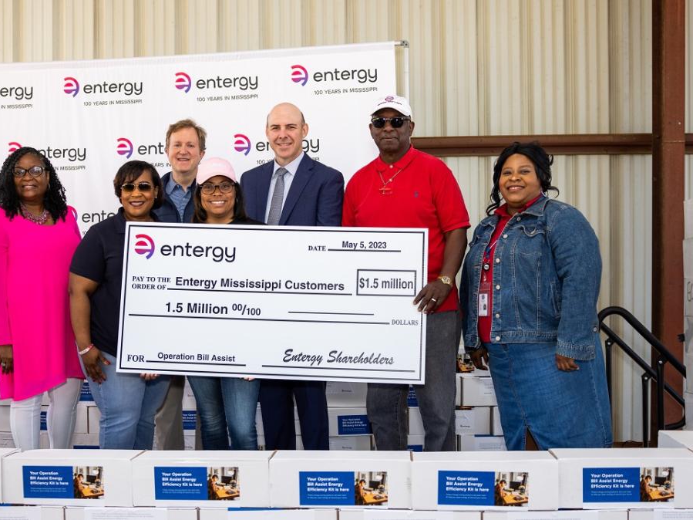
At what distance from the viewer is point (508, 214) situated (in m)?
2.58

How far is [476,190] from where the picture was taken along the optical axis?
509 cm

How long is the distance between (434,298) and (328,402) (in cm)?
166

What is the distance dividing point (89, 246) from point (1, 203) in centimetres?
52

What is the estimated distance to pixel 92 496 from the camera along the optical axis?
198 cm

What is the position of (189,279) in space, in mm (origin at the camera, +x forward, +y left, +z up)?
(2593, 656, -82)

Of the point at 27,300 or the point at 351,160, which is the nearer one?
the point at 27,300

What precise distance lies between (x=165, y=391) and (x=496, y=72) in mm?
3713

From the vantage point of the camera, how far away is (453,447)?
2708mm

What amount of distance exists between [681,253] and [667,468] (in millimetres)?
2983

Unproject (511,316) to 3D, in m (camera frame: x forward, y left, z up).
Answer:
(2.42, -0.62, -0.21)

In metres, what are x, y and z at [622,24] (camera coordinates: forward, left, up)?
(5.11, -2.19, 1.87)

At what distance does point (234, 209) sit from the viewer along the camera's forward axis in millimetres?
2645

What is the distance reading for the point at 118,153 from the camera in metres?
4.34

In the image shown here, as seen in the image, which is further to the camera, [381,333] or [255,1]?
[255,1]

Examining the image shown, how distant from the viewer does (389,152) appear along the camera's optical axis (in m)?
2.72

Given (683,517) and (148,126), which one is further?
(148,126)

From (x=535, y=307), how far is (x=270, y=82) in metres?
2.56

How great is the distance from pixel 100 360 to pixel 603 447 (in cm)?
199

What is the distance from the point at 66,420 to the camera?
275cm

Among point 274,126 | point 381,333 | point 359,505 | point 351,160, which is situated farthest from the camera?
point 351,160

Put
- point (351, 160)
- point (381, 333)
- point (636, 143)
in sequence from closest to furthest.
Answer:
point (381, 333) < point (351, 160) < point (636, 143)

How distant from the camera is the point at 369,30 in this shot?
5.05 meters
